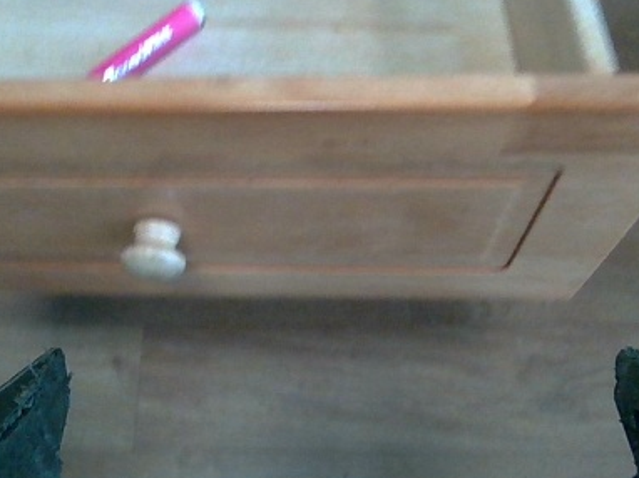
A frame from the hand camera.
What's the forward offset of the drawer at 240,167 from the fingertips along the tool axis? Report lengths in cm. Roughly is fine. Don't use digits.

Thirteen centimetres.

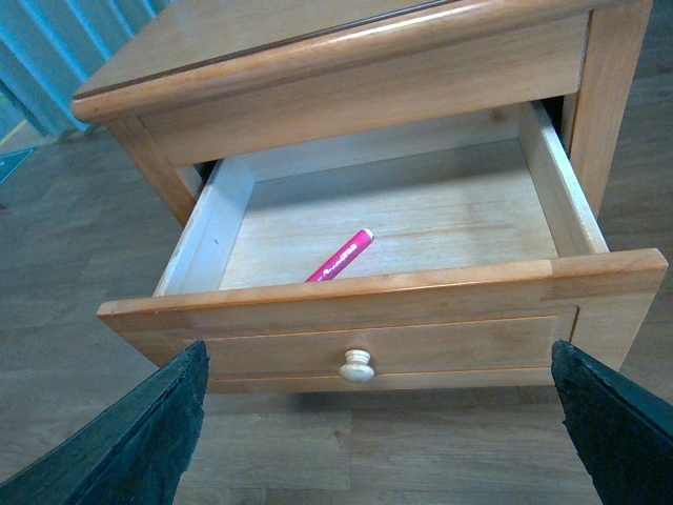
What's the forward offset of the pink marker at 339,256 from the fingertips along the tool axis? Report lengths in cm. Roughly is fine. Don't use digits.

Twenty-nine centimetres.

